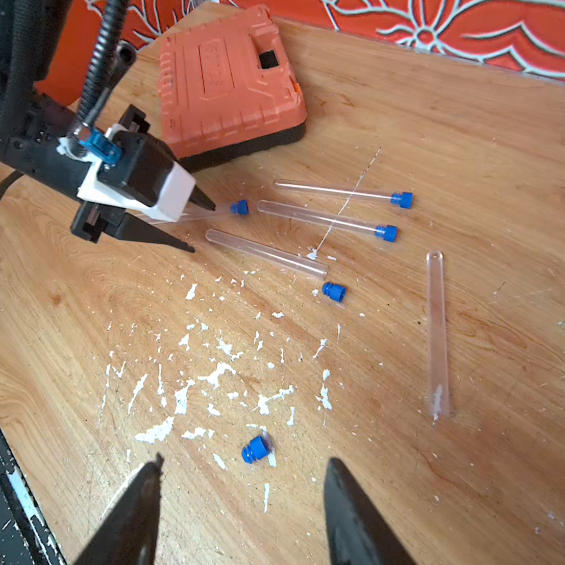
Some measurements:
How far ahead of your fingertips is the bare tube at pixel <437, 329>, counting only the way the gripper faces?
20cm.

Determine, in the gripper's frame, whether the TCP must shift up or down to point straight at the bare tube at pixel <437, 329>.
Down.

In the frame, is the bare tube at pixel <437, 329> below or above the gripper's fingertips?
Above.

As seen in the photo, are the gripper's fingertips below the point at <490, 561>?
No.

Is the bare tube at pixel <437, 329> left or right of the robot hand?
Right.

